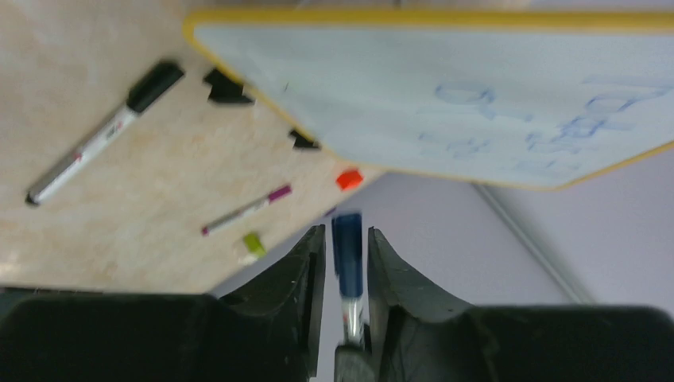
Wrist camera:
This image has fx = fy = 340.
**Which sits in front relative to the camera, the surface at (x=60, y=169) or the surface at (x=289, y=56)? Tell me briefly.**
the surface at (x=289, y=56)

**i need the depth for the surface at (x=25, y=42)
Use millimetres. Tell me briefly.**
Maybe 161 mm.

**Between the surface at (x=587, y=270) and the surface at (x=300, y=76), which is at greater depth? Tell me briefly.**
The surface at (x=587, y=270) sits farther back.

